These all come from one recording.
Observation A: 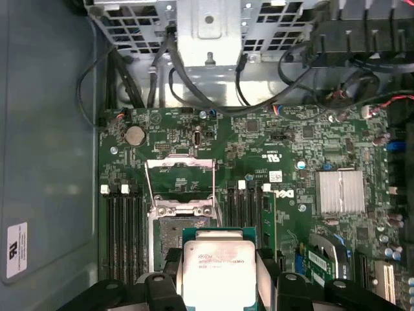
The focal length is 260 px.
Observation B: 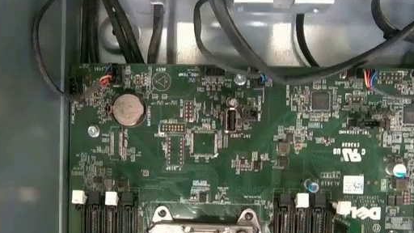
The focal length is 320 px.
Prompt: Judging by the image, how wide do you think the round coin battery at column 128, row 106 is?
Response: roughly 0.021 m

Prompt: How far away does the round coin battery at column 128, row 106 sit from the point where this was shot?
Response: roughly 0.203 m

